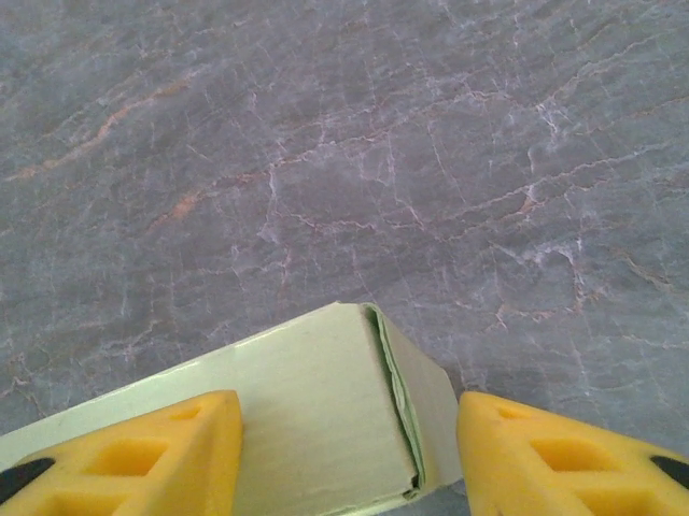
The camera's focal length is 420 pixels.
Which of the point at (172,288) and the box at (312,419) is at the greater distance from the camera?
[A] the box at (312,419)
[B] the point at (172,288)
[B] the point at (172,288)
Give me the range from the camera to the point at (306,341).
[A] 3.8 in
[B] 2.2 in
[A] 3.8 in
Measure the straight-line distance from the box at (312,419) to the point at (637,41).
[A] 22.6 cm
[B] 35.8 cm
[A] 22.6 cm
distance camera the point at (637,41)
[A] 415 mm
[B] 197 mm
[B] 197 mm
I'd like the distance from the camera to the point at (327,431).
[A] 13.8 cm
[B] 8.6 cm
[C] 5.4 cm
[B] 8.6 cm
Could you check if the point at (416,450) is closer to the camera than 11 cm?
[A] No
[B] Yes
[B] Yes
